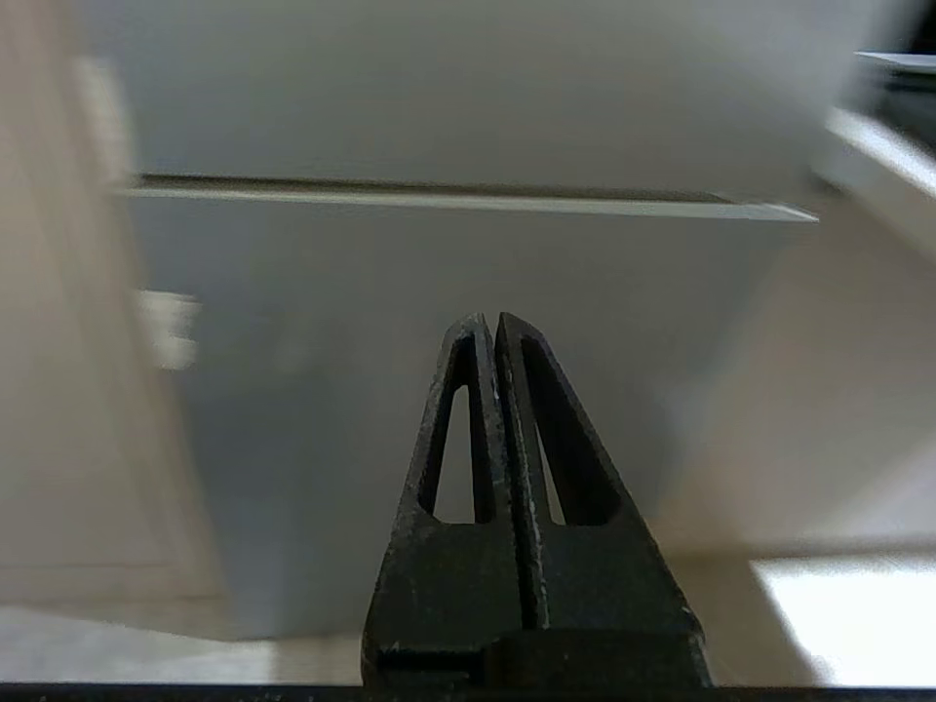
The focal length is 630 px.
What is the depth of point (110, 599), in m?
0.995
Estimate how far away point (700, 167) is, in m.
0.592
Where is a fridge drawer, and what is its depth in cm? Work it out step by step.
Position in the image: (595, 94)
Edges: (126, 98), (834, 98)
Apparent span = 834 − 126 = 708 px
Actual span ≈ 61.2 cm
Depth = focal length × actual span / apparent span = 630 × 61.2 / 708 = 54.5 cm
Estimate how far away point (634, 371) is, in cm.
74.3
